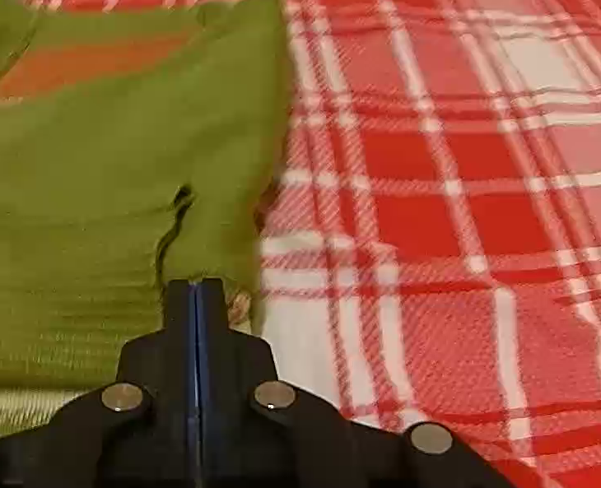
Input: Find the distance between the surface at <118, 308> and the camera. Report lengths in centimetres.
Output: 15.0 cm
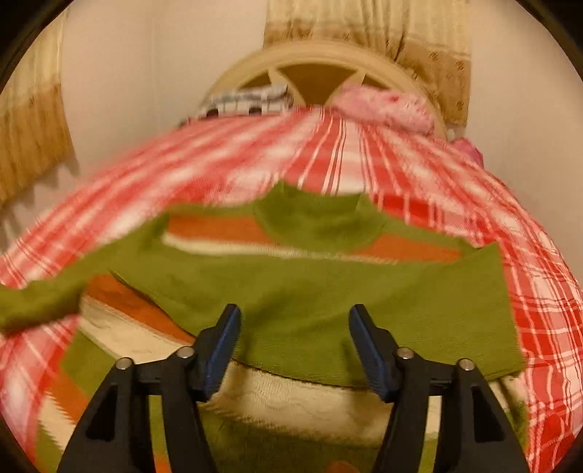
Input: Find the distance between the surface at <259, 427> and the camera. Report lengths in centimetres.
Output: 9.9 cm
